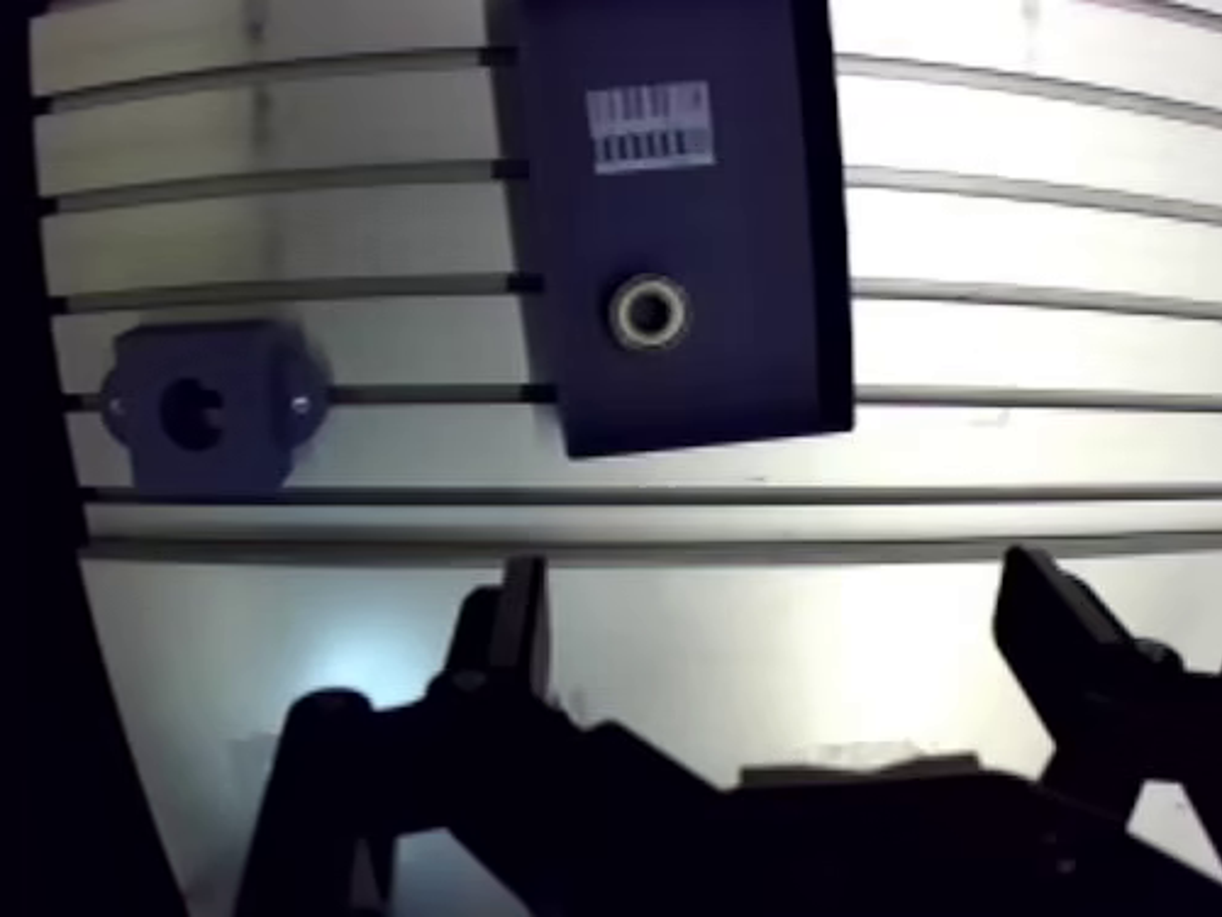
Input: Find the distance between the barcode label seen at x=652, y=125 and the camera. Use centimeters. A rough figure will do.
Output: Roughly 37 centimeters.
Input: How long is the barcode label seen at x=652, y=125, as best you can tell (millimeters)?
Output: Best guess, 53 millimeters.
